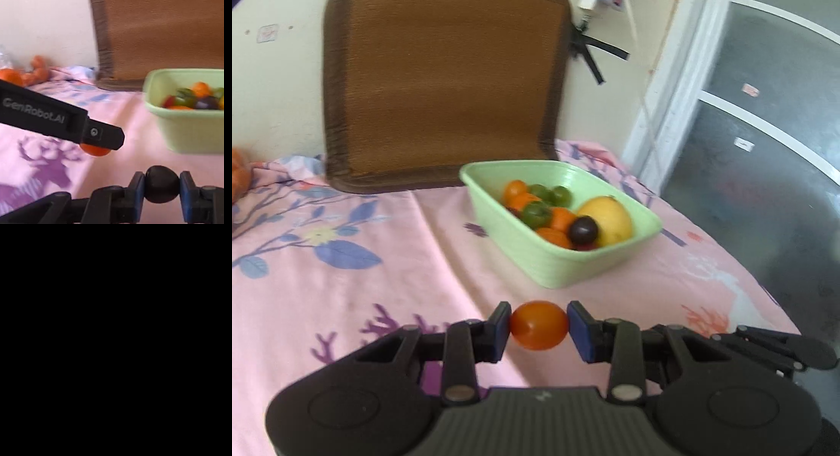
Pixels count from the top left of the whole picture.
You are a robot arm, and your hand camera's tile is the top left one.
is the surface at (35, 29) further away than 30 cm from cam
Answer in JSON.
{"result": true}
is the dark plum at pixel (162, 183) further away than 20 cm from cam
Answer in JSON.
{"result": false}
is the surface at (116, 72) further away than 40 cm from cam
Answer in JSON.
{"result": true}
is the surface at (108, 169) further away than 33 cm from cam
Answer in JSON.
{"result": false}
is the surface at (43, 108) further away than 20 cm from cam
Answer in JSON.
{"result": false}
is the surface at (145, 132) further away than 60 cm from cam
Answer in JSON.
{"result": false}
